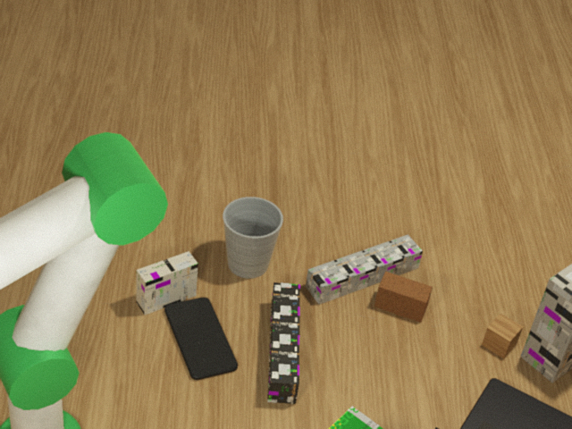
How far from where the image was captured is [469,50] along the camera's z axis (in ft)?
7.317

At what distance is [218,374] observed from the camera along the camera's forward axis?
155.3cm

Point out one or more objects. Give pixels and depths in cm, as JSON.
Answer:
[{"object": "cube", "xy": [502, 335], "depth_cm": 161.1}]

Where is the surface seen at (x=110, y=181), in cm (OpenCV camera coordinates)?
(-18.2, -3.4, 114.1)

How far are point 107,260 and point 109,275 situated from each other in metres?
0.470

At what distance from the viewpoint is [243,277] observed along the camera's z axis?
1.700m

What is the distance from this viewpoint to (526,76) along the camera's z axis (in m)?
2.181

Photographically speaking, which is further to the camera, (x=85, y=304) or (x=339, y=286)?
(x=339, y=286)

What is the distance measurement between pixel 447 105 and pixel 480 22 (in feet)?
1.047

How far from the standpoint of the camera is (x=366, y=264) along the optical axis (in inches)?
66.58

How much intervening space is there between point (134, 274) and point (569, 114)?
0.923 metres

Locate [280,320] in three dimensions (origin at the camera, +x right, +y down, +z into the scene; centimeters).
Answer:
(-0.8, 15.2, 158.2)

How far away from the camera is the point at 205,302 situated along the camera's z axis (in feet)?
5.394

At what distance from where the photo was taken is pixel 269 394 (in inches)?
59.74

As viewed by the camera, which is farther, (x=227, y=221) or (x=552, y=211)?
(x=552, y=211)

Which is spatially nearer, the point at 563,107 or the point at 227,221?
the point at 227,221

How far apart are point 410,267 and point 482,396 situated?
0.864ft

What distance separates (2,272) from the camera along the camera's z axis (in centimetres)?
111.9
